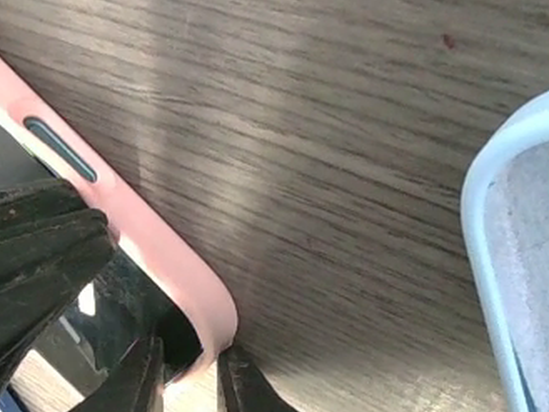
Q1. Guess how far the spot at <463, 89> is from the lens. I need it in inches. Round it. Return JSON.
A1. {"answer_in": 3}

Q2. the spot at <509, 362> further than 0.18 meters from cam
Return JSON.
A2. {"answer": false}

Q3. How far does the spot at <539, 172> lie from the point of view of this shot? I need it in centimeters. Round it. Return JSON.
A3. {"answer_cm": 8}

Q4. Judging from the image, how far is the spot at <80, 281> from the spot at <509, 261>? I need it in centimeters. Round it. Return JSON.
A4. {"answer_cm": 7}

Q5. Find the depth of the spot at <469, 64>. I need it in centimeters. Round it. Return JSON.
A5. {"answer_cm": 9}

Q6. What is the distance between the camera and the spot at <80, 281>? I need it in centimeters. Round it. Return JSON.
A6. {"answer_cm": 12}

